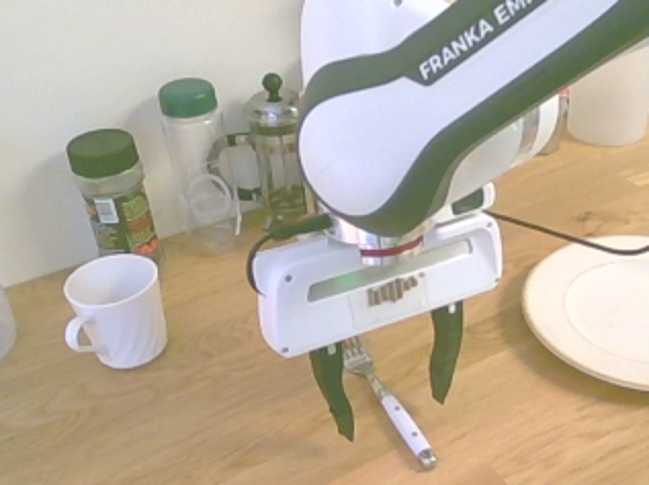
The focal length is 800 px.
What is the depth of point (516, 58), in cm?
35.9
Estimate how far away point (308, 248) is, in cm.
57.5
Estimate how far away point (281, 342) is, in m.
0.58
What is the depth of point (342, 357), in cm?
62.1
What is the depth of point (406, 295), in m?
0.62
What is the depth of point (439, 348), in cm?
66.9
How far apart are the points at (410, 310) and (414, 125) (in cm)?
25.1
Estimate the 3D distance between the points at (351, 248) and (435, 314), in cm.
11.0
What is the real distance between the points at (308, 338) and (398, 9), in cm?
23.9
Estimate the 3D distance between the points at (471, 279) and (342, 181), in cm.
24.3
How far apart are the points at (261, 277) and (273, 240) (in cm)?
2.9
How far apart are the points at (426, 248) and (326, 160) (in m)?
0.20
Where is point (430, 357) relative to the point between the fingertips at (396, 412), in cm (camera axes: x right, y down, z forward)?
3.0, -4.7, 0.3
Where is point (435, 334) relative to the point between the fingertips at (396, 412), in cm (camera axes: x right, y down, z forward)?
3.3, -6.7, -1.7
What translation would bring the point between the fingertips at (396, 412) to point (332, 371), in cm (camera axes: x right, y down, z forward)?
-4.7, -4.1, -6.3
